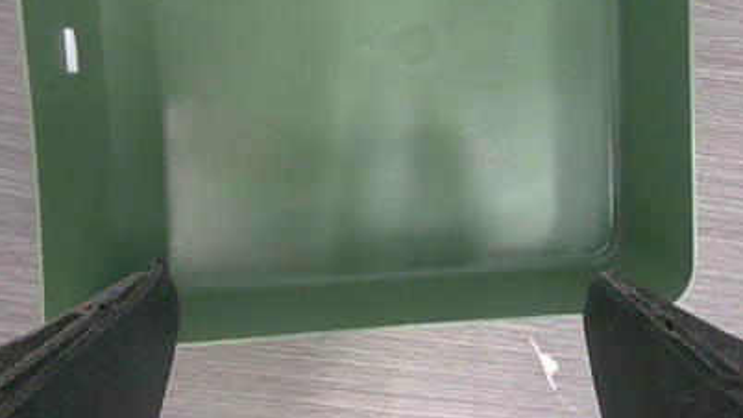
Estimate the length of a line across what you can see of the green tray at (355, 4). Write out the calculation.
Real size ≈ 19.4 cm
Edges: (26, 48), (688, 45)
Size in the image = √((688 − 26)² + (48 − 45)²) = 662 px
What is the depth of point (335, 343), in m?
0.28
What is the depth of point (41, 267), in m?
0.20
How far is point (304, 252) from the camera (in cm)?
27.4
